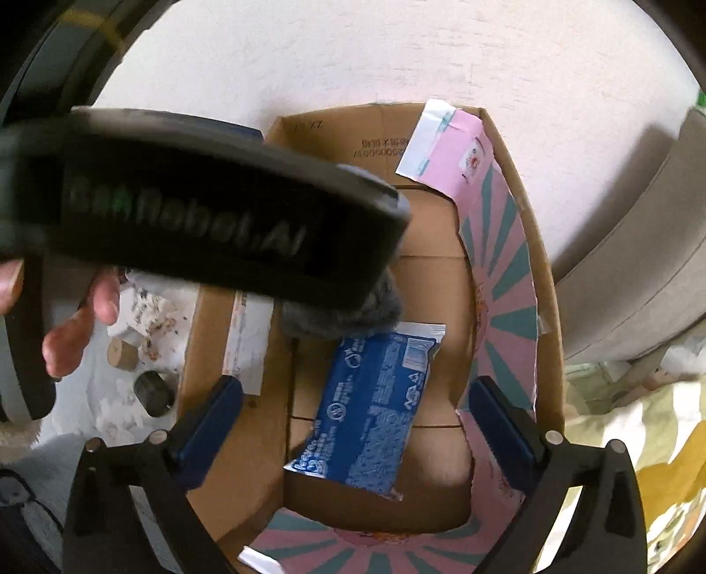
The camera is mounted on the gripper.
What's the range from the camera to the spot at (311, 374)? Round it.

The range from the camera to the spot at (311, 374) is 18 cm.

For this image, determine the depth of the spot at (386, 64). Round it.

From the lens, the spot at (386, 64) is about 12 cm away.

How far apart, point to point, are the spot at (505, 409) and the spot at (433, 307)? Round it.

The estimated distance from the spot at (433, 307) to the spot at (505, 409) is 11 cm.

Depth to the spot at (505, 409), please. Round it.

The camera is separated from the spot at (505, 409) by 8 cm.

From this vantage point, how far off is the spot at (433, 307)? Round it.

From the viewpoint of this photo, the spot at (433, 307) is 18 cm away.

Work out how far the spot at (324, 412) is from the camera's viewpoint. Round it.

From the lens, the spot at (324, 412) is about 16 cm away.

What distance is the spot at (342, 431) from the camera at? Round it.

The image puts the spot at (342, 431) at a depth of 16 cm.

